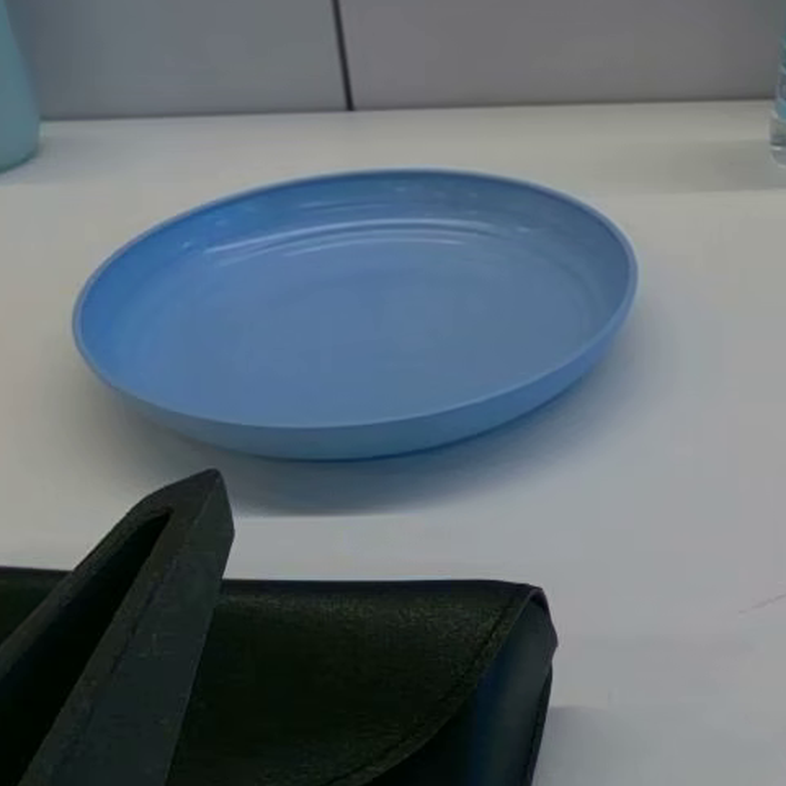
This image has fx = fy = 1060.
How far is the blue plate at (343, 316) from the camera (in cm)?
36.7
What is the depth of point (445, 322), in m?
0.40
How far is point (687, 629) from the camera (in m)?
0.27
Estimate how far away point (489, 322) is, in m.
0.39
